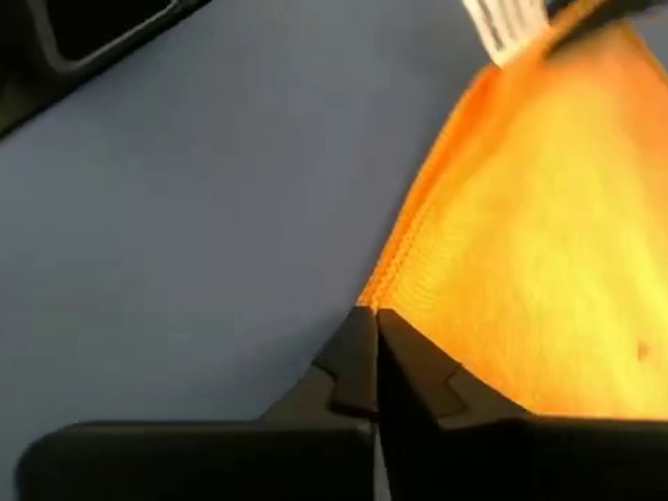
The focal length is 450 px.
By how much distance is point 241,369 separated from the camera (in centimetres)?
9.6

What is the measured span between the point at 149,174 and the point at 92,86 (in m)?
0.024

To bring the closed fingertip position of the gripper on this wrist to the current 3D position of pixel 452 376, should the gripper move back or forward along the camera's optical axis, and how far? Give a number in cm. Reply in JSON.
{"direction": "back", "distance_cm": 3.9}

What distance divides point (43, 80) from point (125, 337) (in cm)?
5.7

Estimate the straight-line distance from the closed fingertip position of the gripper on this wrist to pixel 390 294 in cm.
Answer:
1.4

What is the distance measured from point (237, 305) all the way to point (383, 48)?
10.6 cm

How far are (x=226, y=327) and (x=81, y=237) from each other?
3.5 centimetres

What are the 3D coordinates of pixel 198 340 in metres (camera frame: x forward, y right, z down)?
(0.094, -0.029, 0.019)

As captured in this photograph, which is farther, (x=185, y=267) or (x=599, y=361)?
(x=599, y=361)

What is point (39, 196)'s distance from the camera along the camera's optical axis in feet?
0.292

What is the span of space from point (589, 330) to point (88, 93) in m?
0.161

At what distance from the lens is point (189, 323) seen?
0.310 ft

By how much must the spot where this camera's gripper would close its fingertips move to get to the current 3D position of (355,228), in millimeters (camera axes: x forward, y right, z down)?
(14, -2, -25)

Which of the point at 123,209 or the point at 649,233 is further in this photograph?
the point at 649,233

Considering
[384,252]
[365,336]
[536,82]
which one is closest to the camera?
[365,336]

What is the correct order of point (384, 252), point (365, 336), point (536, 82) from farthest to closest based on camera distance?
point (536, 82), point (384, 252), point (365, 336)

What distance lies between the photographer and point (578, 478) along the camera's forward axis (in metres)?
0.034

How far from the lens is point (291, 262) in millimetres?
111

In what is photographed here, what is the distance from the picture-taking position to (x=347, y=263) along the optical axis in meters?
0.118

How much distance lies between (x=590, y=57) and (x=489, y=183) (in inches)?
4.15

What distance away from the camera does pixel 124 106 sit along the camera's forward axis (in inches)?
4.09

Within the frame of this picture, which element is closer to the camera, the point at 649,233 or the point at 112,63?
the point at 112,63

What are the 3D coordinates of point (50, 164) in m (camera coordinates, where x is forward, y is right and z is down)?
(0.092, -0.059, -0.018)

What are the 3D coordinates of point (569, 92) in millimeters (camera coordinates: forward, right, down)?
(187, 97, -65)

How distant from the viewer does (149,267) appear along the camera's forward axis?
0.095 meters

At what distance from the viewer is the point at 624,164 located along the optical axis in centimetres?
18.9

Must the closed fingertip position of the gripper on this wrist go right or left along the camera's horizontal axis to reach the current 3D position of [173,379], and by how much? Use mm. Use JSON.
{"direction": "left", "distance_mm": 40}
